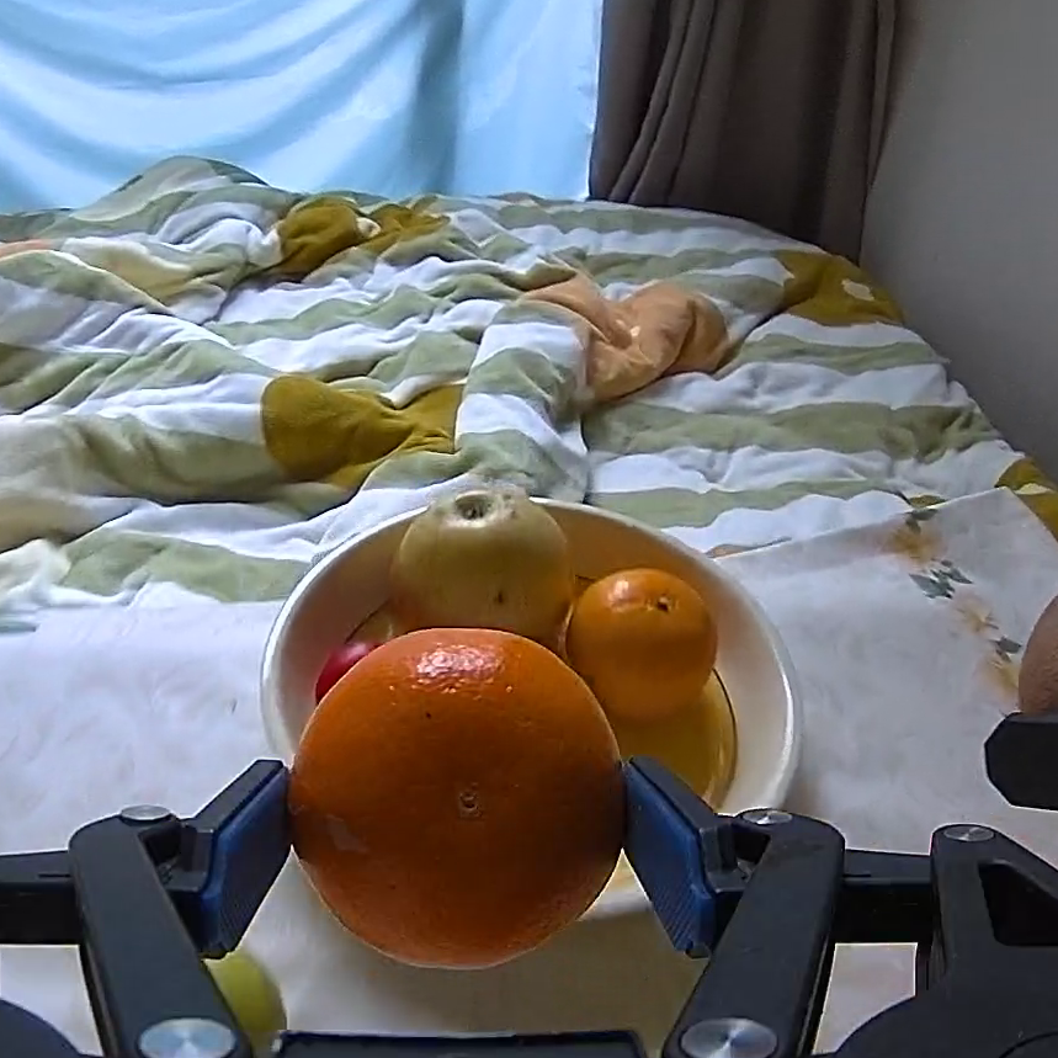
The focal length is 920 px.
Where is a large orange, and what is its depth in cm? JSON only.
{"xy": [453, 801], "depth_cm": 12.4}
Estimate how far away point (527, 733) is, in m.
0.128
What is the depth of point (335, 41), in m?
1.263
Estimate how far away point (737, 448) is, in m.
0.827
